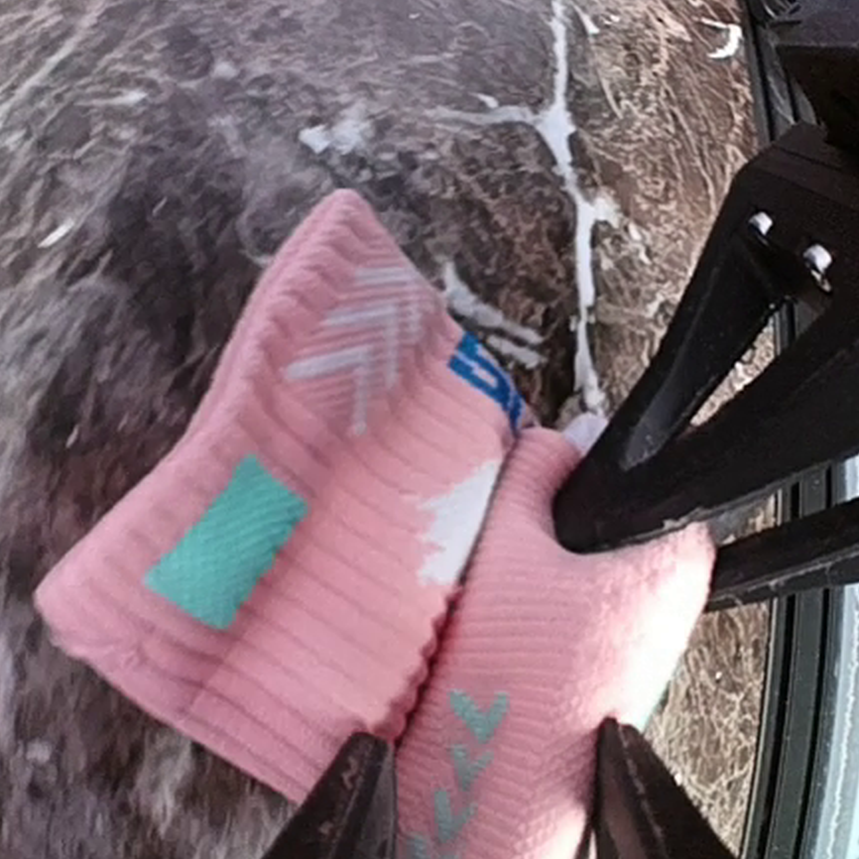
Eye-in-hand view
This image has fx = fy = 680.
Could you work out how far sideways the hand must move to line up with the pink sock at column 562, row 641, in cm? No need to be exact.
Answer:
Right 1 centimetre.
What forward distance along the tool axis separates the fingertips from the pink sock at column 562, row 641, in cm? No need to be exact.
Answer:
1 centimetre.
